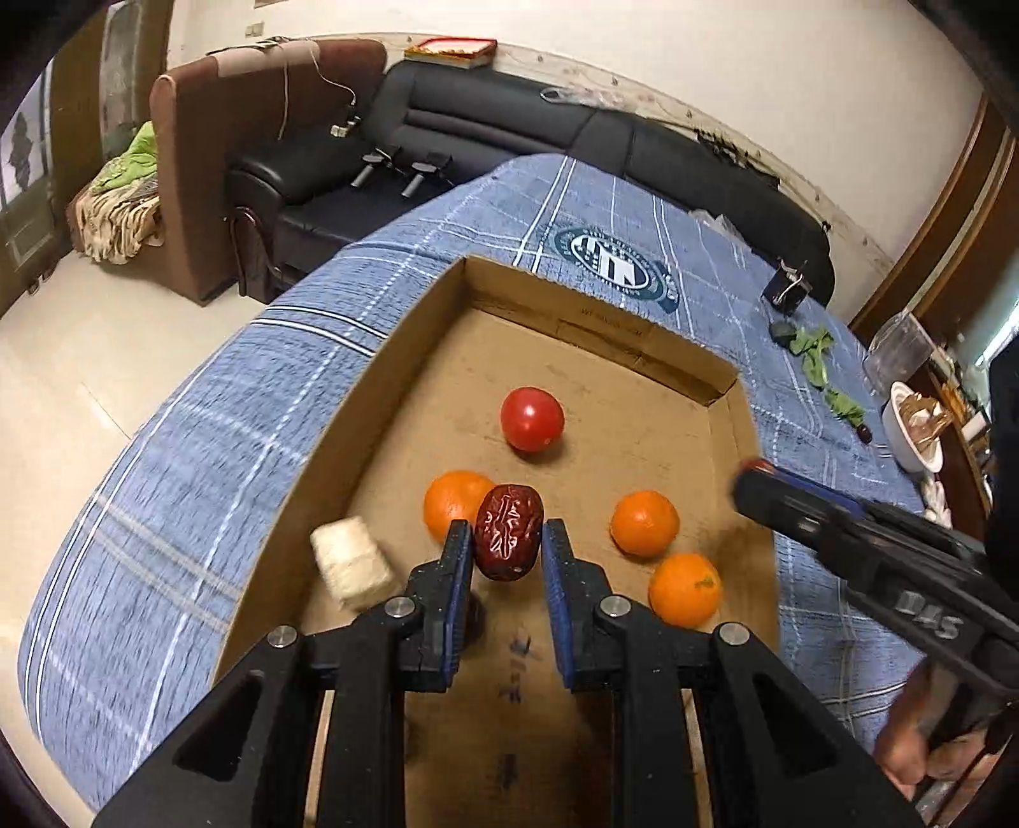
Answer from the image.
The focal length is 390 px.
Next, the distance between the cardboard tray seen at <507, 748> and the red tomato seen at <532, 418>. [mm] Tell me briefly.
About 142 millimeters apart.

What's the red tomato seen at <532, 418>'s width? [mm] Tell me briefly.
29 millimeters or so.

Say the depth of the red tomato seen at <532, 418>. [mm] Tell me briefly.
Looks like 177 millimeters.

